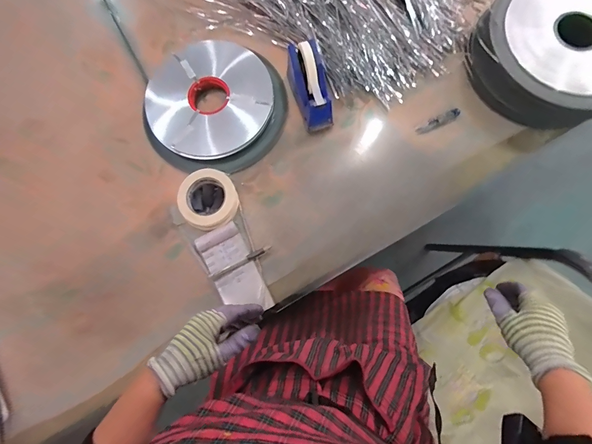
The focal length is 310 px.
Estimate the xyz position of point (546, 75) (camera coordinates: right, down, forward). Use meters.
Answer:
(0.501, -0.295, 0.617)

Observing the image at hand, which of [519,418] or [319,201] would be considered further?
[319,201]

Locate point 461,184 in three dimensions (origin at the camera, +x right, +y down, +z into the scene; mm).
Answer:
(347, -78, 647)

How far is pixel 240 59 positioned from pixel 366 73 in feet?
0.897

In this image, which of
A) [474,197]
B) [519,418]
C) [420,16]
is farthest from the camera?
[474,197]

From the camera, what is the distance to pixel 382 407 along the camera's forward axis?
1.283ft

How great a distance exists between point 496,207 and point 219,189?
1.213 meters

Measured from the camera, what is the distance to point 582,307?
0.721m

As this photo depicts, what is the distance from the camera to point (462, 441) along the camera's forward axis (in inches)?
27.16

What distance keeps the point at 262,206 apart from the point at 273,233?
0.207 ft

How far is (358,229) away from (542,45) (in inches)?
19.94

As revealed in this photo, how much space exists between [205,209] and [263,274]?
0.594ft

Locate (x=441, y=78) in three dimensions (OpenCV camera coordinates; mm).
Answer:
(326, -321, 687)

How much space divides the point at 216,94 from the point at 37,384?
0.686m

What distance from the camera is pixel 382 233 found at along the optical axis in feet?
2.129

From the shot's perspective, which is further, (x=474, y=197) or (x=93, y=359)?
(x=474, y=197)

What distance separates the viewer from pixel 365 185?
0.680m

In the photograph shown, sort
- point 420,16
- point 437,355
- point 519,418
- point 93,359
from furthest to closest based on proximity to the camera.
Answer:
point 437,355, point 420,16, point 93,359, point 519,418

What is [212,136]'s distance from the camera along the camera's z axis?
2.169 feet

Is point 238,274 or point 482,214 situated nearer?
point 238,274

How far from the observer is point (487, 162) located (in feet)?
2.138

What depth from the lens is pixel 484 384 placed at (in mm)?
731

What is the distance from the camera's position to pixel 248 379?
42.5 cm
